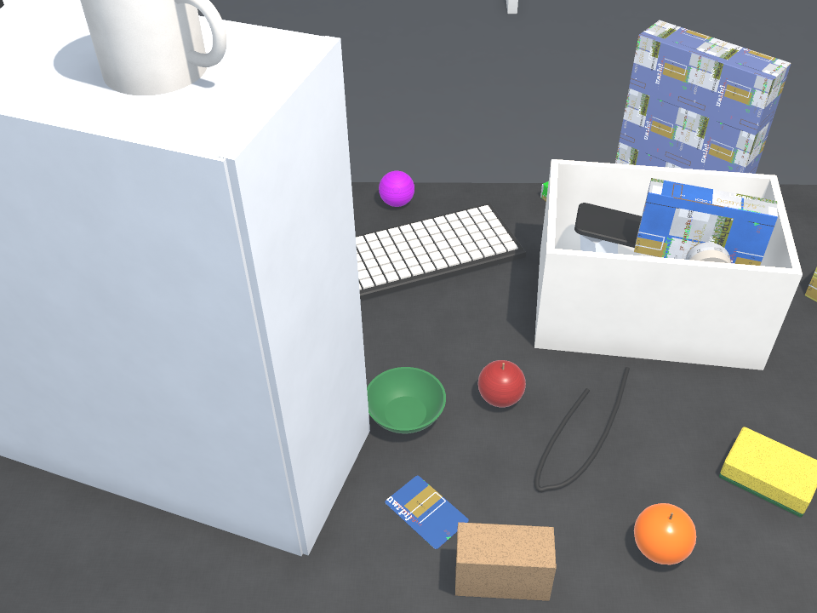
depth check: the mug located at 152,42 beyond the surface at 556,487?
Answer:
No.
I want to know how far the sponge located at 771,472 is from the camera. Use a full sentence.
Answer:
Seen from the camera, the sponge located at 771,472 lies at a depth of 0.984 meters.
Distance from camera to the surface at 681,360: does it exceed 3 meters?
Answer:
No.
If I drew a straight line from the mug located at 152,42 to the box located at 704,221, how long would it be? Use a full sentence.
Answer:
A string stretched from the mug located at 152,42 to the box located at 704,221 would measure 0.709 meters.
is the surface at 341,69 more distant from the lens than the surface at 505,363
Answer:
No.
